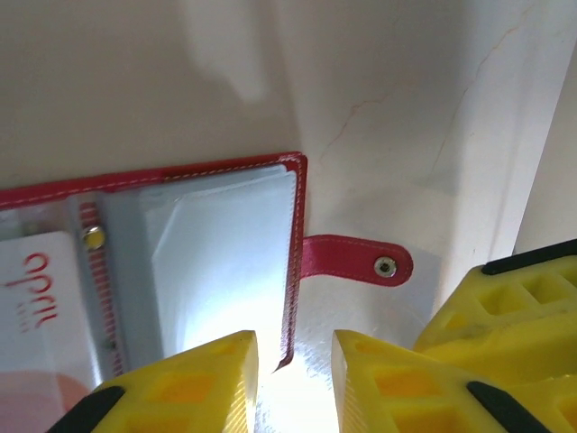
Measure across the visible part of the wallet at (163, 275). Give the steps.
Physical size ≈ 13.7 cm
Edges: (11, 294), (401, 247)
Size in the image = √((401 − 11)² + (294 − 247)²) = 393 px
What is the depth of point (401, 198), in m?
0.217
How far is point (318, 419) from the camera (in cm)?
23.0
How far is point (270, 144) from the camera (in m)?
0.131
